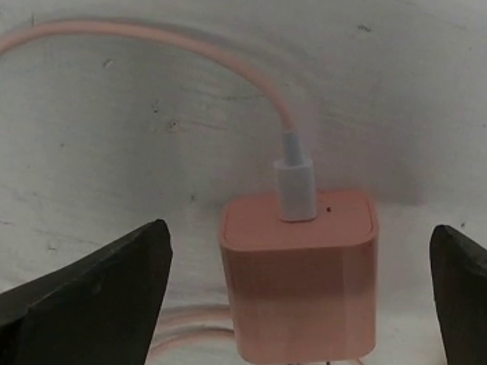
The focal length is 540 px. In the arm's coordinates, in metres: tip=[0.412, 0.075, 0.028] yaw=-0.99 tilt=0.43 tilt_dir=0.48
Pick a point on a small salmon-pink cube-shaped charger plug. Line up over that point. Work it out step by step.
Small salmon-pink cube-shaped charger plug: at (301, 277)
Going straight down, the gripper lands at: (298, 235)
Error right in the picture ≈ 0.000 m
Error up in the picture ≈ -0.004 m
Picture right, in the arm's axes = (cos(yaw), sin(yaw)) = (cos(-0.99), sin(-0.99)) = (0.549, -0.836)
Picture up, in the arm's axes = (-sin(yaw), cos(yaw)) = (0.836, 0.549)
Move = error right · picture right + error up · picture up = 0.000 · (0.549, -0.836) + (-0.004) · (0.836, 0.549) = (-0.003, -0.002) m
New position = tip + move = (0.412, 0.075) + (-0.003, -0.002) = (0.409, 0.073) m
Length of the move = √((-0.003)² + (-0.002)²) = 0.004 m
Lined up before moving (within 0.02 m)? 0.004 < 0.02, so yes
